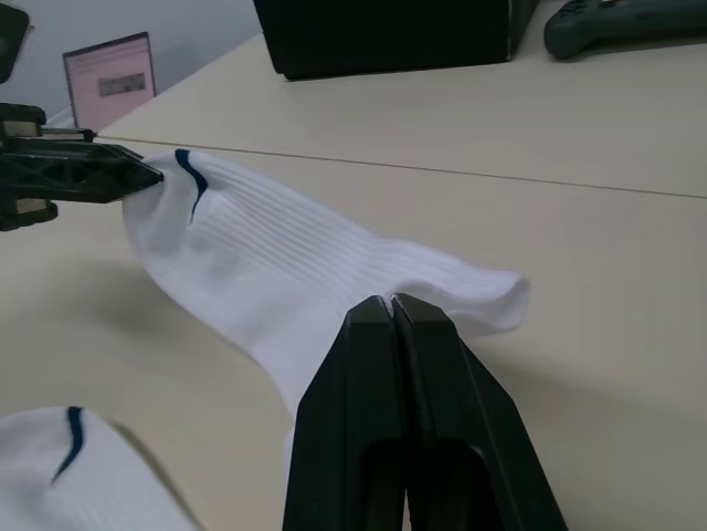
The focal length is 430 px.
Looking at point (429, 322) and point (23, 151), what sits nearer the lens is point (429, 322).
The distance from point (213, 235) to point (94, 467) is 13 cm.
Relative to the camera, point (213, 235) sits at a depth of 21 cm.
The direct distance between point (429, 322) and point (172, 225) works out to 18 cm.
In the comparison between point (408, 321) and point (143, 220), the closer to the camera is point (408, 321).
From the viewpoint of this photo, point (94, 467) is 21 cm away.
